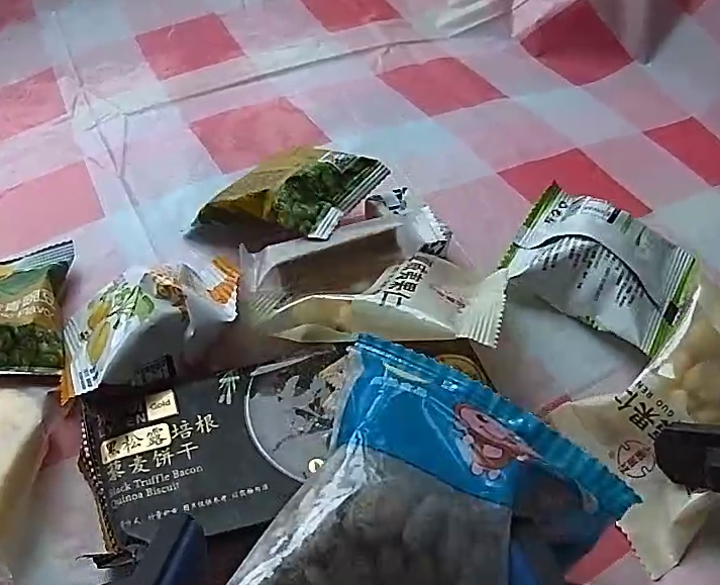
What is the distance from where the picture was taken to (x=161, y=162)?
28.6 centimetres

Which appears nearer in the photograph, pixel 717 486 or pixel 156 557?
pixel 156 557

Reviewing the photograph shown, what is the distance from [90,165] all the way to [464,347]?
20.5 cm

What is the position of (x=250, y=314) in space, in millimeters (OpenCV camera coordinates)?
(-34, 7, 194)

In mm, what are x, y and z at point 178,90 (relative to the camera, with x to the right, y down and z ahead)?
(-102, -117, 332)

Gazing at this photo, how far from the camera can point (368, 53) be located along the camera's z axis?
36.4cm

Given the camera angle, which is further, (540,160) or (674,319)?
(540,160)

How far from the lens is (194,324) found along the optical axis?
180 millimetres

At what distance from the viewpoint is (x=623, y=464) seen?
0.17m

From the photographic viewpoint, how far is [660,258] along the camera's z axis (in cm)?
21.5

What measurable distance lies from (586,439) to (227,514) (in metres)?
0.11

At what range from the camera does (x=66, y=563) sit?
0.15 m

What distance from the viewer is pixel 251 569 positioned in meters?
0.10

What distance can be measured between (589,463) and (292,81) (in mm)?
278

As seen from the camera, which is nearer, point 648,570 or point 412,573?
point 412,573

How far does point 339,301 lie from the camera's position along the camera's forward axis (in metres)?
0.18

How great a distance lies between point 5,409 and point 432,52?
1.038ft
